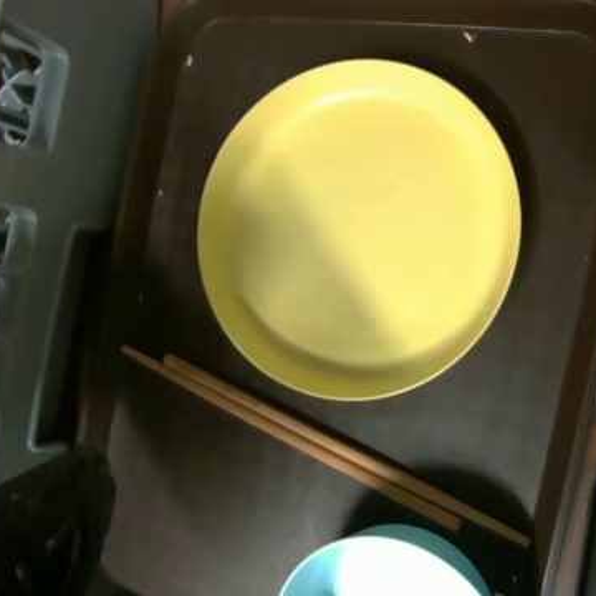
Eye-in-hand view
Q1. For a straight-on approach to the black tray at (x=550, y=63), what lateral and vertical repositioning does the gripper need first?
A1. Just 9.3cm to the right and 6.5cm up.

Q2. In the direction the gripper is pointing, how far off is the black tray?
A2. That'd be 23.7cm.

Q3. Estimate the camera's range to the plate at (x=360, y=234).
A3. It's about 30.9cm away.

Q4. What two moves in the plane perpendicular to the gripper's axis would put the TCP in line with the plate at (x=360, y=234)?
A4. It's 0.8cm to the left and 2.5cm down.

